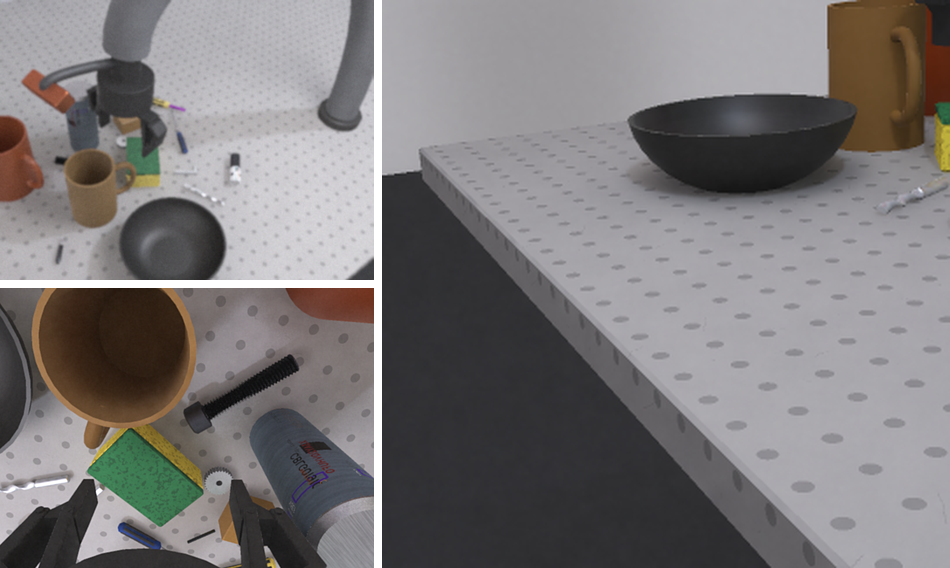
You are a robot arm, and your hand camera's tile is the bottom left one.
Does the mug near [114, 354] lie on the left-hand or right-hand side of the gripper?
Left

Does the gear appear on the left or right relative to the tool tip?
Right

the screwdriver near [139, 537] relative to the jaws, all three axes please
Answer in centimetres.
Left by 3.2 cm, down by 11.6 cm and forward by 6.9 cm

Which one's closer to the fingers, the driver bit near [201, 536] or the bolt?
The bolt

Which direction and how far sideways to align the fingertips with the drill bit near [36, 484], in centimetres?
Left by 13.2 cm

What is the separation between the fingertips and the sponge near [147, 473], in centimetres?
~5.0 cm

